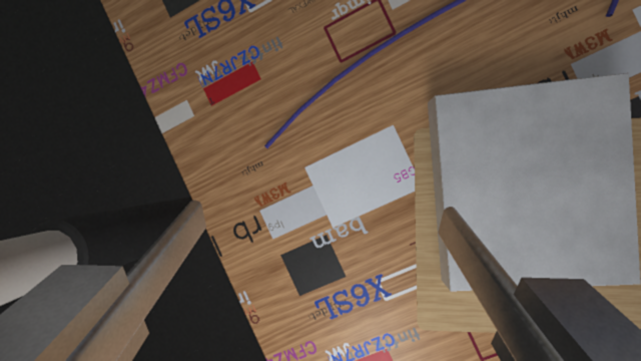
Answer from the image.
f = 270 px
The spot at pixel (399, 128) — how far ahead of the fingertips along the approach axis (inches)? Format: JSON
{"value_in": 8.4}
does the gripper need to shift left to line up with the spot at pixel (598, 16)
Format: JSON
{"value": false}
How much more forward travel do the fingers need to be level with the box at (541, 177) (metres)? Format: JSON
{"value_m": 0.152}
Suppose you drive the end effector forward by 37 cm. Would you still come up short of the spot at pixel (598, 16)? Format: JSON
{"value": false}
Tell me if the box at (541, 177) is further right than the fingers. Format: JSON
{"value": true}
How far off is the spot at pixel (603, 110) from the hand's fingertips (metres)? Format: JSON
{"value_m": 0.316}
